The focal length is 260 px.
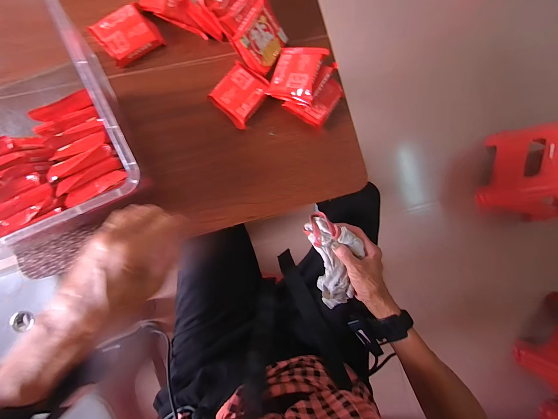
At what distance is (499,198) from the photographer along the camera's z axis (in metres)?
1.198

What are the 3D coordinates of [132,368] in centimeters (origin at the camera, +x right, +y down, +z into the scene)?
(-39.6, 43.0, 70.0)

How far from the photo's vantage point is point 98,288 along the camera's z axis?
194mm

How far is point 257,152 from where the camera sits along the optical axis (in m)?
0.472

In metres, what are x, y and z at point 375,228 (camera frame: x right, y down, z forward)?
(0.198, 0.038, 0.529)

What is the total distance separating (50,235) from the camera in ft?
1.299

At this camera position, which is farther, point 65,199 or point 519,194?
point 519,194

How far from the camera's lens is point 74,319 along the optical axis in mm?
194

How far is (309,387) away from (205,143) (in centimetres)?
41.4

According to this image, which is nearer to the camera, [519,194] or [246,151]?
[246,151]

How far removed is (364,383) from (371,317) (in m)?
0.103

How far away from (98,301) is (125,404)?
65.7cm

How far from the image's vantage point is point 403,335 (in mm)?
390

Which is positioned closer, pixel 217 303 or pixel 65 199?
pixel 65 199

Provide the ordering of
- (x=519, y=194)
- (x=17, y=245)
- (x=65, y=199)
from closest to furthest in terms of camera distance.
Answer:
(x=65, y=199)
(x=17, y=245)
(x=519, y=194)

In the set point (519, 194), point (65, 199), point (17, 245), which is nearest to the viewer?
point (65, 199)

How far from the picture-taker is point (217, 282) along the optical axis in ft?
1.521

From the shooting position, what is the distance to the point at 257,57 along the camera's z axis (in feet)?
1.383

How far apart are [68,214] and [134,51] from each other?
0.963 feet

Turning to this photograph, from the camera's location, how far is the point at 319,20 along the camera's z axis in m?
0.470

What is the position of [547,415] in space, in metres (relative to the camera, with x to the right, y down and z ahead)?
(1.159, 0.890, 1.116)

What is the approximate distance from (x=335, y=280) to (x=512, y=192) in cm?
114.1

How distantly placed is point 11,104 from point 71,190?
0.709ft
